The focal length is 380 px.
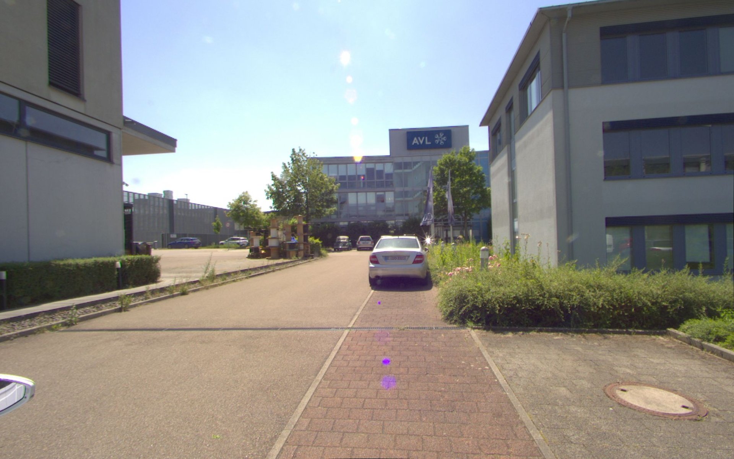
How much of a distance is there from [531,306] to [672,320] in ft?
6.80

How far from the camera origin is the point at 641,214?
1283cm

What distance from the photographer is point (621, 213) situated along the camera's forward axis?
12912 millimetres

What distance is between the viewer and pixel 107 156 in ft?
38.6

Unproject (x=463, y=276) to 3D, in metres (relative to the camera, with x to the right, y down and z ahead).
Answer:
(2.07, 0.83, 8.04)

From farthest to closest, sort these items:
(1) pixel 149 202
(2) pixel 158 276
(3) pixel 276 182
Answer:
(1) pixel 149 202 → (3) pixel 276 182 → (2) pixel 158 276

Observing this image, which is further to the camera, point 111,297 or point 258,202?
point 258,202

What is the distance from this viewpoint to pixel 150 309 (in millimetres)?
8198

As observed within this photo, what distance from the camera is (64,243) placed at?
9.96 meters

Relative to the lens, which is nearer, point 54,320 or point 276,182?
point 54,320

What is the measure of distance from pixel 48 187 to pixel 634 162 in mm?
17785

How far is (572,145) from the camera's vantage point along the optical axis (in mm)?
13208

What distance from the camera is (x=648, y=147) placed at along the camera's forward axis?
13.1 meters

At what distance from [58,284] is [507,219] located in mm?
19924

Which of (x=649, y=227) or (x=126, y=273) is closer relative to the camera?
(x=126, y=273)

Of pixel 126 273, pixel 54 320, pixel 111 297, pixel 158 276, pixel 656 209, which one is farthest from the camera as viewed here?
pixel 656 209

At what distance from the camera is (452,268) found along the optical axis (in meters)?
9.91

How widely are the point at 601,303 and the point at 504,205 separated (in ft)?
56.0

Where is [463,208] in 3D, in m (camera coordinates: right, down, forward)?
(10.24, -2.88, 39.80)

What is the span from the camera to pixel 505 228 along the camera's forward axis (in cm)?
2215

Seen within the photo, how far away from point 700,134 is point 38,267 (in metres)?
19.4

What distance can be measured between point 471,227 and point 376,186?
43.0ft

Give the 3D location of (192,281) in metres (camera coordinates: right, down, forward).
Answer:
(-5.46, 1.35, 11.74)
